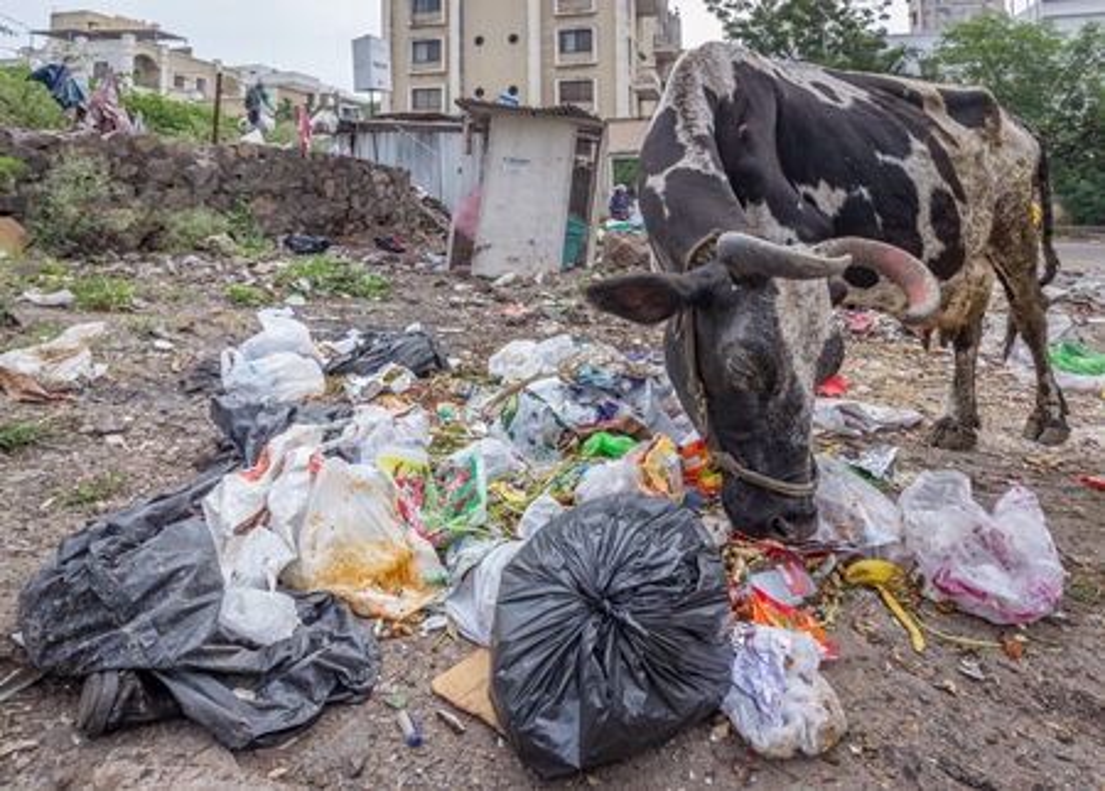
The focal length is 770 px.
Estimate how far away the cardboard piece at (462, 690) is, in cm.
215.2
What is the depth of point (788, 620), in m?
2.38
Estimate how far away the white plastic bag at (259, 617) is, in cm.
219.9
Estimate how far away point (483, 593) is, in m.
2.46
